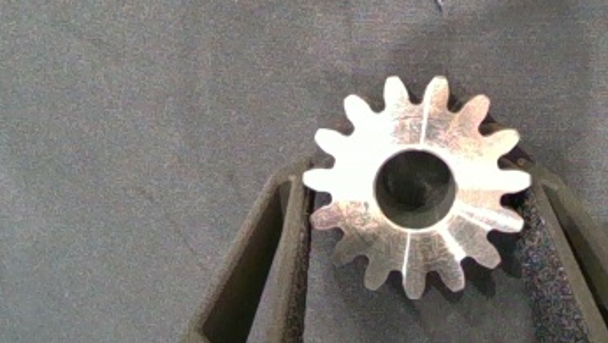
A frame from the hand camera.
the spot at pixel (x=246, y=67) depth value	13.1 cm
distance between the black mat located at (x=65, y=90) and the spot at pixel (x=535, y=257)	11.2 cm
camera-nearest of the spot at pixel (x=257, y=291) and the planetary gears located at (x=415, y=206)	the spot at pixel (x=257, y=291)
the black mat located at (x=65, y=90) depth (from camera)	14.1 cm
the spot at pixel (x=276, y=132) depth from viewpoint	13.2 cm
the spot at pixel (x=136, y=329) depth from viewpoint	14.7 cm
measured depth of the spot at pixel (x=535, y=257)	10.5 cm
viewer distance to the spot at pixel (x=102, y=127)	14.0 cm
